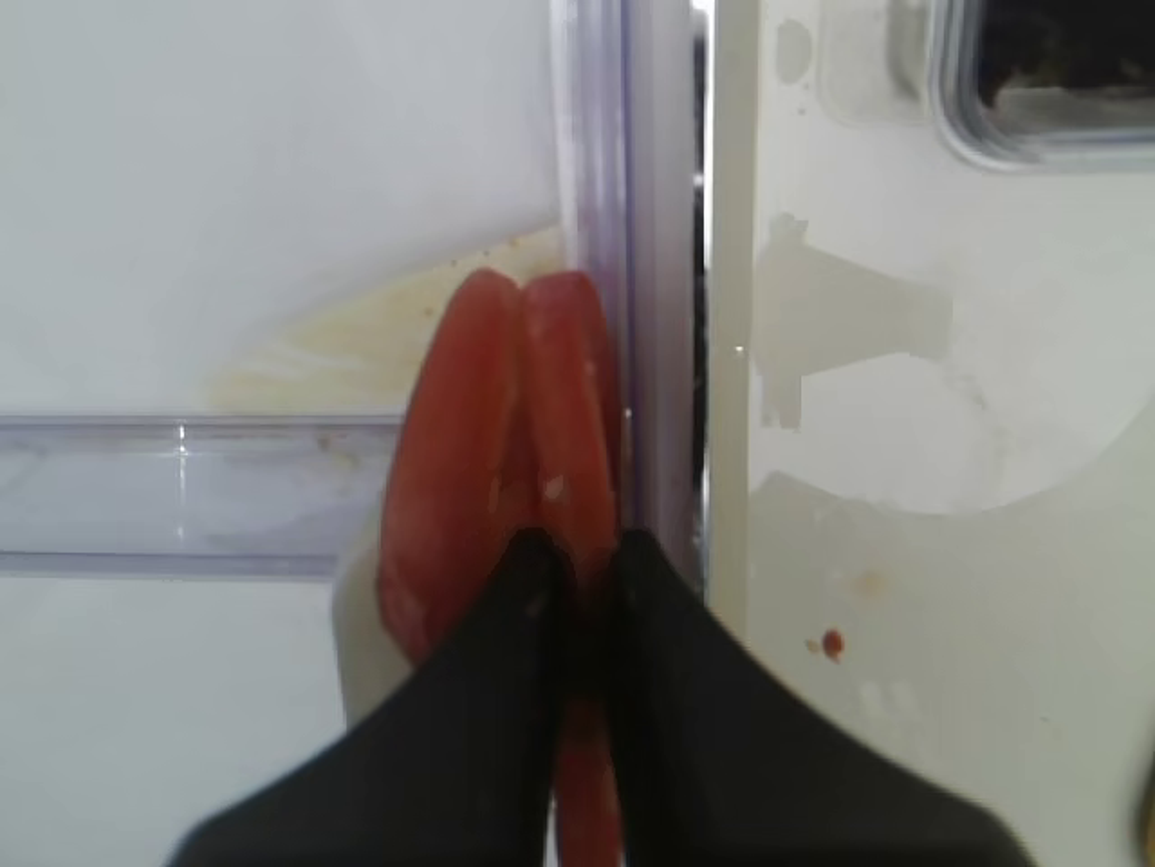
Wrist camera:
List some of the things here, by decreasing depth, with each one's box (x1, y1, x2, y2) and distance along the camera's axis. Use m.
1. clear plastic container: [0, 0, 695, 867], 0.162 m
2. clear plastic container: [707, 0, 1155, 867], 0.160 m
3. clear plastic container: [892, 0, 1155, 172], 0.140 m

